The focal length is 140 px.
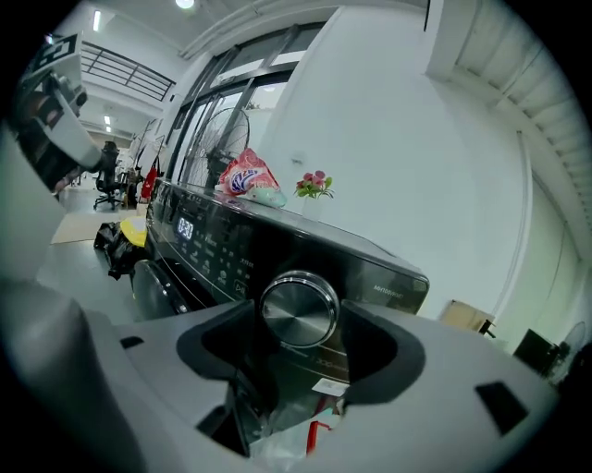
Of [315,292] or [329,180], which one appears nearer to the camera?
[315,292]

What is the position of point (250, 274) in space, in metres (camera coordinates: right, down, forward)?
(-0.043, 0.040, 0.129)

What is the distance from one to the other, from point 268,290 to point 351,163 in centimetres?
92.4

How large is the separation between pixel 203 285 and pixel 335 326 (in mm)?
158

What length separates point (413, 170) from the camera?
2.155ft

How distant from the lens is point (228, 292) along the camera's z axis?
137 mm

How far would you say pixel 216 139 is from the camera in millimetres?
1604

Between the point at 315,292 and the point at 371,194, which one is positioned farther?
the point at 371,194

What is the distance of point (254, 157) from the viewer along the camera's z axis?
47.5 centimetres

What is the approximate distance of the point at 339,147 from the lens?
31.92 inches

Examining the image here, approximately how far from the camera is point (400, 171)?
688mm

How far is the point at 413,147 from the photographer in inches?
25.23

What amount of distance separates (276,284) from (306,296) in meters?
0.026

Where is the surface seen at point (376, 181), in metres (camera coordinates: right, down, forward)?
(0.496, -0.319, 0.747)

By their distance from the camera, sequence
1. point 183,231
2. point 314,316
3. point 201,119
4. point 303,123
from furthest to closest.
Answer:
point 201,119 → point 303,123 → point 183,231 → point 314,316

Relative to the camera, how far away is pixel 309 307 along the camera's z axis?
9.7 cm

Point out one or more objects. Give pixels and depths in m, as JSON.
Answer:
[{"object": "dial", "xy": [300, 310], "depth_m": 0.098}]

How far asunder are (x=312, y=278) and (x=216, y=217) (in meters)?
0.121
